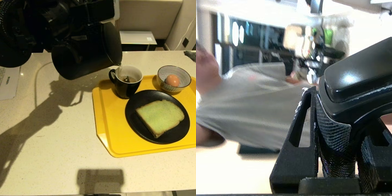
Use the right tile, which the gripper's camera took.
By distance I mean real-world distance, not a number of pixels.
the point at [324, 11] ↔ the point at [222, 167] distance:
2.6m.
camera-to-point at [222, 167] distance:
2.5m.
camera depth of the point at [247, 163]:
2.7m.
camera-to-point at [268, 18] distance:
3.9m.
